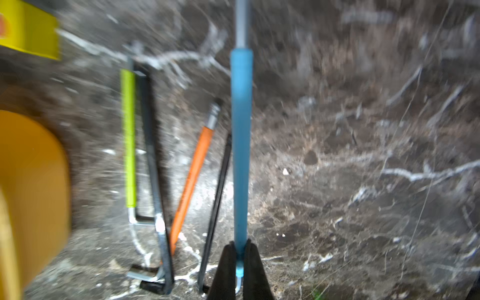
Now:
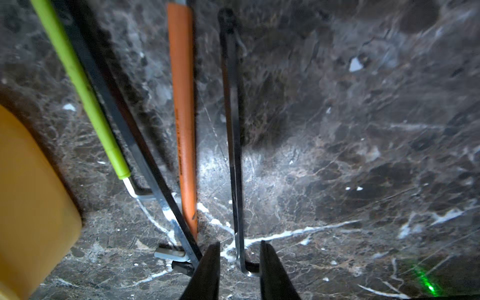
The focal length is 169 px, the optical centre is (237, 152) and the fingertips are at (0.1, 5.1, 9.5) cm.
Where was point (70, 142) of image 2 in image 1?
[94, 173]
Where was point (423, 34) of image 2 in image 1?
[312, 167]
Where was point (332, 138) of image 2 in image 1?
[271, 204]
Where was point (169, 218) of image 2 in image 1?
[152, 242]
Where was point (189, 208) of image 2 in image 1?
[175, 235]
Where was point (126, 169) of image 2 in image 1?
[134, 201]
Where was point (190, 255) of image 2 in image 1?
[166, 273]
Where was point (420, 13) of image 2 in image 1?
[311, 159]
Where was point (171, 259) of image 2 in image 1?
[141, 278]
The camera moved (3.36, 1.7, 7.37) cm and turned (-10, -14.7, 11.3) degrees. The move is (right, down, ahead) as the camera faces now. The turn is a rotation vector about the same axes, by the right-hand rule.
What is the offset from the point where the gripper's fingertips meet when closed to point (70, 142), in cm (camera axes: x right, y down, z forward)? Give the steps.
Match in image 1: (94, 173)
Lens distortion: small
Without the rotation = (94, 173) rotated by (10, 14.7, -11.3) degrees = (161, 162)
Shift in x = 161 - 70 = 91 px
Pixels from centre = 161 - 237 = -76 px
Depth = (focal length * move right - pixels from centre * move ahead) / shift = (169 * 3.36 - (-76) * 7.37) / 91 = (567.84 - (-560.12)) / 91 = 1127.96 / 91 = 12.4 cm
Right of the camera ~ -12.4 cm
Down from the camera ~ -0.7 cm
From the fingertips = (right, down, depth) - fingertips = (-12.4, -0.7, 12.4) - (0.1, 5.1, 9.5) = (-12.5, -5.8, 2.9) cm
Between the fingers? no
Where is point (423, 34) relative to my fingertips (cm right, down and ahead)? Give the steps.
Match in image 1: (312, 167)
Lens distortion: small, but non-square pixels can throw off triangulation
Depth ~ 8.0 cm
Right of the camera ~ 8.9 cm
Down from the camera ~ -5.3 cm
From the fingertips = (right, down, depth) - fingertips = (8.9, -5.3, 8.0) - (0.1, 5.1, 9.5) = (8.8, -10.4, -1.5) cm
Between the fingers? no
